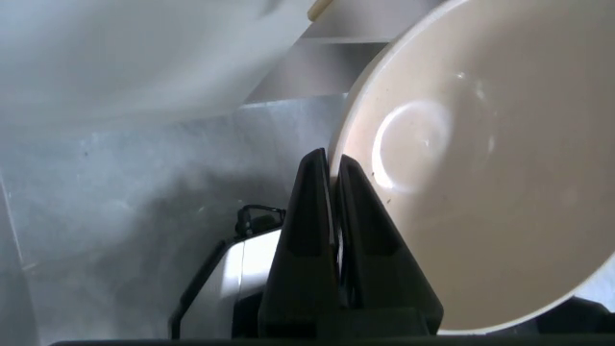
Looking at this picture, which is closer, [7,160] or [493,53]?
[493,53]

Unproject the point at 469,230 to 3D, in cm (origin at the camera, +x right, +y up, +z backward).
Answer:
(8.4, -2.8, -16.2)

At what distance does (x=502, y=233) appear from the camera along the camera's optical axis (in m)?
0.16

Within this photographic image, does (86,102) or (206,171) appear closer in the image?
(86,102)

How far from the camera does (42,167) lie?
0.58 meters

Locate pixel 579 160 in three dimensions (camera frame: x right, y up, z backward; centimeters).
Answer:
(12.4, 0.7, -14.2)

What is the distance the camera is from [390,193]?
6.32 inches

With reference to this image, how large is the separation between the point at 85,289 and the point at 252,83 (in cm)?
53.1

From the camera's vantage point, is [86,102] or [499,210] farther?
[86,102]

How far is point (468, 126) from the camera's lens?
157mm

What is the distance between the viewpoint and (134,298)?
0.66m

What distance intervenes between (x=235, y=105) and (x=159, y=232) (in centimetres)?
32.7

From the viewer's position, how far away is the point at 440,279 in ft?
0.50

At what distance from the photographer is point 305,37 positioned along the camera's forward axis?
0.42m

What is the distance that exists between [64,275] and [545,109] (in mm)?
768

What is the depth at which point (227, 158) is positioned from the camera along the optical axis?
0.74m

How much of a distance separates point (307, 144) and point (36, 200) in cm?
58.5

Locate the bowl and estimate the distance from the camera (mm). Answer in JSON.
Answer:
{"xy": [490, 164], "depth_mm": 161}
